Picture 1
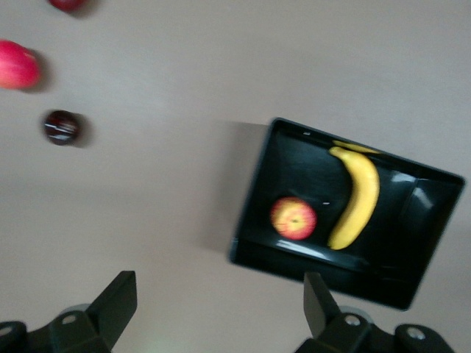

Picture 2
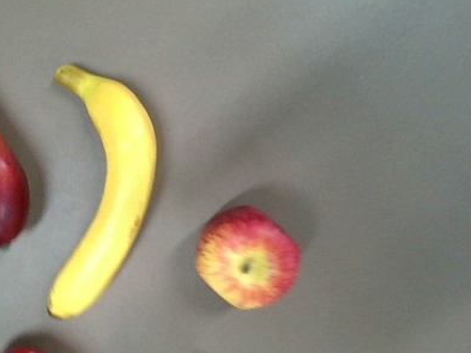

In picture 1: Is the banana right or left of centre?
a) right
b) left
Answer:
a
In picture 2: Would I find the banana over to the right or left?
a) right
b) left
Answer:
b
